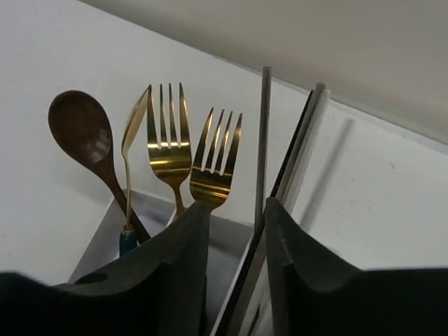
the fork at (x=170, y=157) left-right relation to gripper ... left
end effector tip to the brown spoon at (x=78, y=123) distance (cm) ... 12.3
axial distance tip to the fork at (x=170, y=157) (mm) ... 51
